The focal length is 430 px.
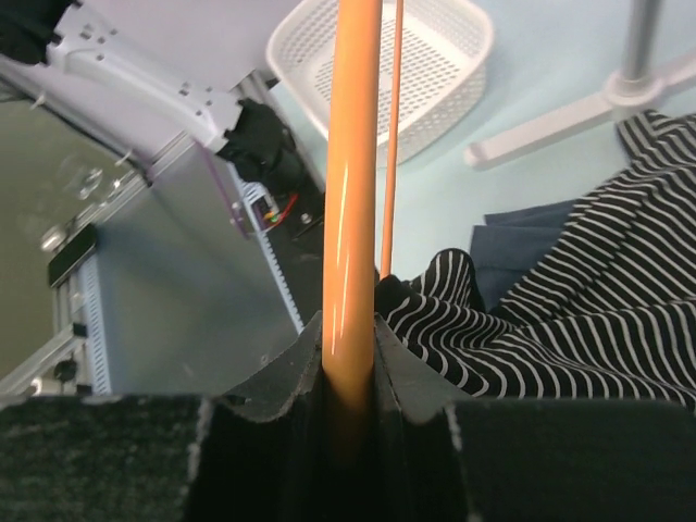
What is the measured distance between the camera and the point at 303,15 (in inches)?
26.74

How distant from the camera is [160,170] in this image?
2.742 ft

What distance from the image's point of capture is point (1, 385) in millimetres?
756

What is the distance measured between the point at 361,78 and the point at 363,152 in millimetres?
19

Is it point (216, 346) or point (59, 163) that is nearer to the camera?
point (216, 346)

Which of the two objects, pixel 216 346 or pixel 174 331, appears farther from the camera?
pixel 174 331

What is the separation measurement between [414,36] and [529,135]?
0.27 m

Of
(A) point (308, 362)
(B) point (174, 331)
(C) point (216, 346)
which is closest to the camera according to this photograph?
(A) point (308, 362)

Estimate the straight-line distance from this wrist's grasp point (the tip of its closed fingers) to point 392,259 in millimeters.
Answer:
384

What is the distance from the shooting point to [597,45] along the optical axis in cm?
50.8

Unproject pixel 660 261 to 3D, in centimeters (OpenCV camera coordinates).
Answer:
(24.8, -0.2, 33.9)

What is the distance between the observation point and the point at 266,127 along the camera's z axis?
1.786 ft

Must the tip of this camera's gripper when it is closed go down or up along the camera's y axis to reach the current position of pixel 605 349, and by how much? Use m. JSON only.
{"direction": "down", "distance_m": 0.041}

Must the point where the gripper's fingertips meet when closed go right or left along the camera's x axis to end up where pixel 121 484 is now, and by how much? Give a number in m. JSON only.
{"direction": "left", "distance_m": 0.018}

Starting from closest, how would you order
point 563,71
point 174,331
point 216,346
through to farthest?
point 563,71
point 216,346
point 174,331

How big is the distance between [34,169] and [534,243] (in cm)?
86.1

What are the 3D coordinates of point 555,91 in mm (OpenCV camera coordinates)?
(246, -209, 511)

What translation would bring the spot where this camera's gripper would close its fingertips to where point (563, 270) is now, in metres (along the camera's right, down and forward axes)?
(0.188, -0.011, 0.224)

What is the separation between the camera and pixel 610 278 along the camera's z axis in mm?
359

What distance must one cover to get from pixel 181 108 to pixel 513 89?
40.9 cm

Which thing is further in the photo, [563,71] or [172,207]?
[172,207]

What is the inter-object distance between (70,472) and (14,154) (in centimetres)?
93.3

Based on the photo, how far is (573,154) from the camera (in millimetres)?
473

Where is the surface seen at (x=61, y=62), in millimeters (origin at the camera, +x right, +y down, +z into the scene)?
(-298, -206, 429)

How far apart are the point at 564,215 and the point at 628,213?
0.246ft

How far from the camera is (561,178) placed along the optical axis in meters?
0.47

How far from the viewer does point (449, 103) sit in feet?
1.64
